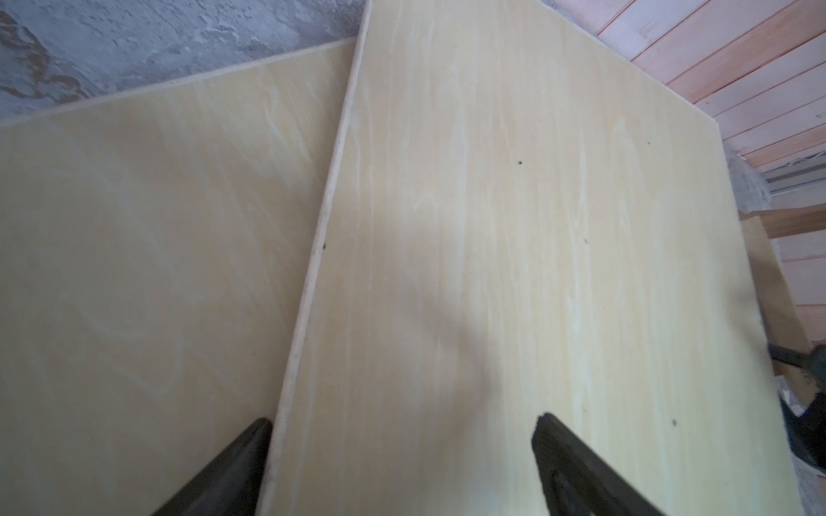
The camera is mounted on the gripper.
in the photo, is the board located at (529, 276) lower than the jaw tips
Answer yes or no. no
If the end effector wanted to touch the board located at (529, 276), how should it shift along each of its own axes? right by 5.4 centimetres, then up by 2.6 centimetres, then forward by 4.8 centimetres
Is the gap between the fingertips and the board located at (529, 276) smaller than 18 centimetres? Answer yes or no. yes
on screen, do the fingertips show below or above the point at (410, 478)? above
